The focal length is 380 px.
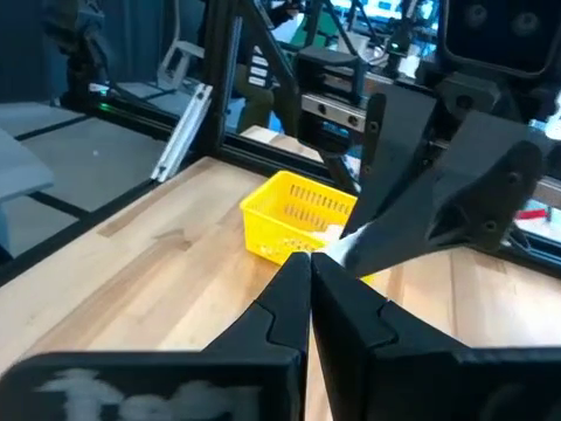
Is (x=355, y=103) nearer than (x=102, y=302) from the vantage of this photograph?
Yes

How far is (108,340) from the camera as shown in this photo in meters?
0.284

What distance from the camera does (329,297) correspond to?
0.083 m

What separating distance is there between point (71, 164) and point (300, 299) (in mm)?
2356

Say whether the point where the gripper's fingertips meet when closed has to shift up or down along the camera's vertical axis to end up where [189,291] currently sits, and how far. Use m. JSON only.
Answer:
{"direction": "down", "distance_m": 0.055}

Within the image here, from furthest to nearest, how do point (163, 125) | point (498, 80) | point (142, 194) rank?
point (163, 125) → point (142, 194) → point (498, 80)

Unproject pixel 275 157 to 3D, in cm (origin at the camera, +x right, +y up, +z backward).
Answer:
(-0.8, 8.2, -59.3)

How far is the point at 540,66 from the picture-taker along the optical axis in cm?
14.8

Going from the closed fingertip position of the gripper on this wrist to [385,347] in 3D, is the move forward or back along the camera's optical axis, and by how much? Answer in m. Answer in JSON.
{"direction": "back", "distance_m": 0.050}

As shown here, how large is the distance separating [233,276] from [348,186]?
0.229 m

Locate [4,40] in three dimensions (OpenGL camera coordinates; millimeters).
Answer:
(-1625, 999, -2219)

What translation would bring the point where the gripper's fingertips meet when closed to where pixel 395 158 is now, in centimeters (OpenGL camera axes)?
(3.5, 3.9, -4.1)

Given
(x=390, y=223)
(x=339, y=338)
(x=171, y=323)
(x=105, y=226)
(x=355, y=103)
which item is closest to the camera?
(x=339, y=338)

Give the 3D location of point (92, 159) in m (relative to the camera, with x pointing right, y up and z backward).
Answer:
(-1.084, 0.294, -2.196)

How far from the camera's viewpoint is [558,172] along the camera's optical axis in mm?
146

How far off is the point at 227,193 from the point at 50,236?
21.1 cm

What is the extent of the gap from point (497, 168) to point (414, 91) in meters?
0.046

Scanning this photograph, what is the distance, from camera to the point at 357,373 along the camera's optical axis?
0.068 meters

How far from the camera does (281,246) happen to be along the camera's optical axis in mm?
379

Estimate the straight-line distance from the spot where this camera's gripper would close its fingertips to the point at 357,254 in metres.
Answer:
0.024

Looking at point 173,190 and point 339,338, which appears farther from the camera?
point 173,190

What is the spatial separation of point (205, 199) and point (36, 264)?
0.201m

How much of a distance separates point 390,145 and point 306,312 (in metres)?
0.103

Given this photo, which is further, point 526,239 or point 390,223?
point 526,239

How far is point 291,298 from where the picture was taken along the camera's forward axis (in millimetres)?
77

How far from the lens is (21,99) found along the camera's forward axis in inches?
95.89

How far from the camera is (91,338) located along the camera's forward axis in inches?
11.14
